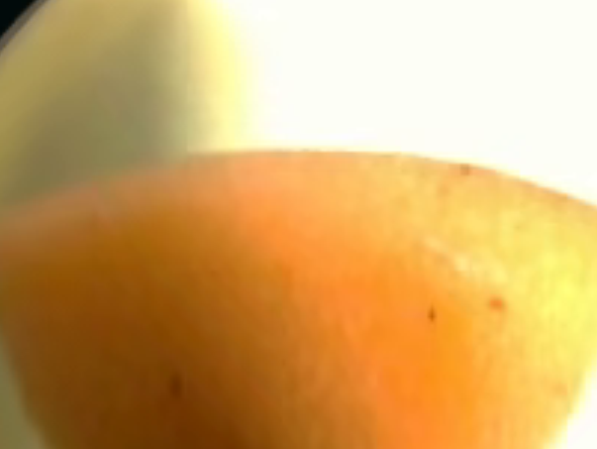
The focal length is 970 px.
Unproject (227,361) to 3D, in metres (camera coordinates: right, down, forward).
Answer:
(-0.007, 0.013, 0.088)

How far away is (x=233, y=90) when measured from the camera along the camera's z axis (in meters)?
0.182

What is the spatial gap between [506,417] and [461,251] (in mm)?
16

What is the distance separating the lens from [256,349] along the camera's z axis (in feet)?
0.290

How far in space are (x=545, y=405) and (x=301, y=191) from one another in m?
0.031

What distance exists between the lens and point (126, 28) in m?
0.174

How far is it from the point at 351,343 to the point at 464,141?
0.121 meters

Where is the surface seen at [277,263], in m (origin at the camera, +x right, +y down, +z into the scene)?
(-0.002, 0.004, 0.090)

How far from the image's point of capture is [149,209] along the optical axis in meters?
0.092

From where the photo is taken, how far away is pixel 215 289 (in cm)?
8.9

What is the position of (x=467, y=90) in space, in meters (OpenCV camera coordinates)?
(0.036, -0.028, 0.206)

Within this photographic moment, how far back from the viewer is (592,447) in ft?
0.663

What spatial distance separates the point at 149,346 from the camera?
0.090 meters

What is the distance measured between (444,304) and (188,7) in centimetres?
10.5

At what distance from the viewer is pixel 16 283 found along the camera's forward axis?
9.5 cm

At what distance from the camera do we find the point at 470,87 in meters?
0.206
